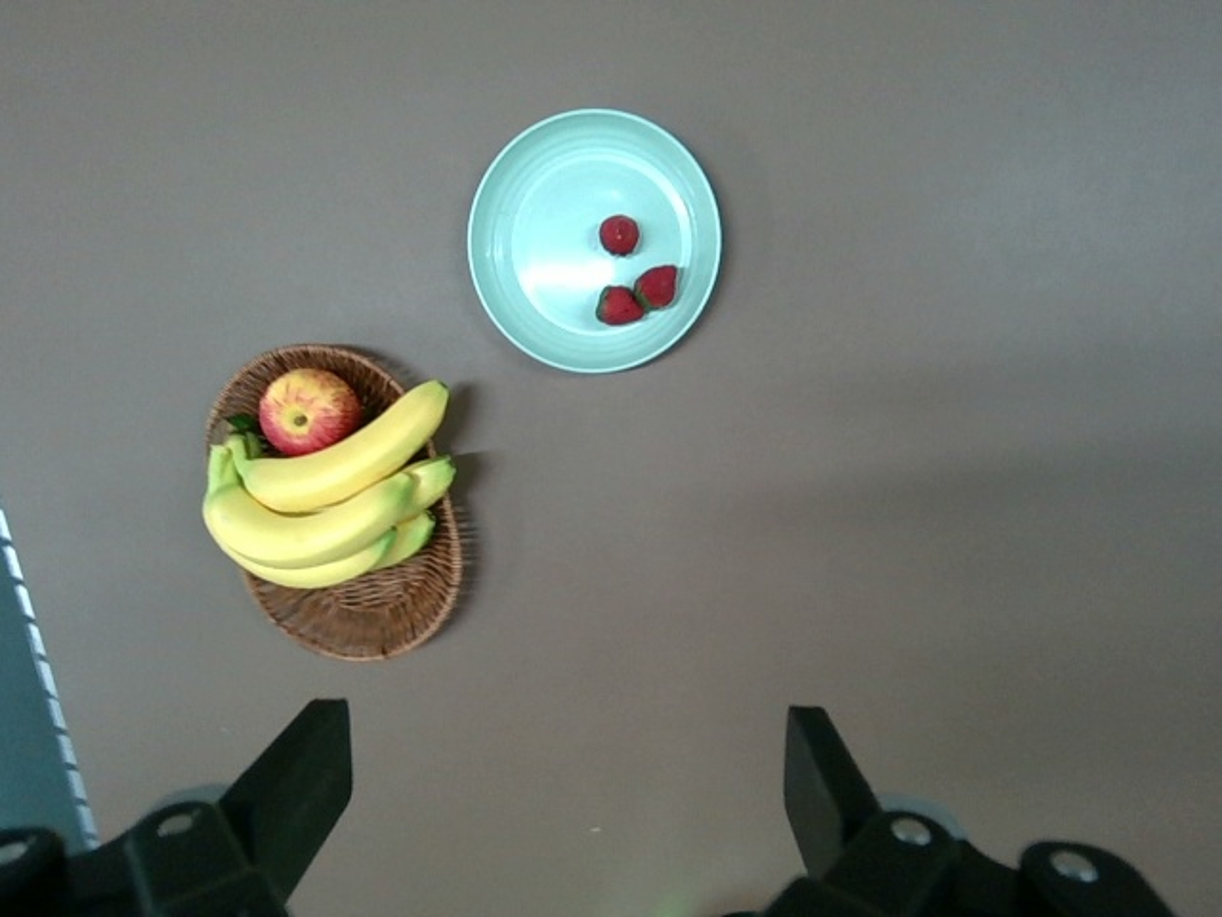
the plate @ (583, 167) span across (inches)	7.8
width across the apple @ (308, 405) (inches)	3.0
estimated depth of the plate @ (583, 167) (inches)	22.8
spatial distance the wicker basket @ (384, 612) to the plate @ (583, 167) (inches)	16.4
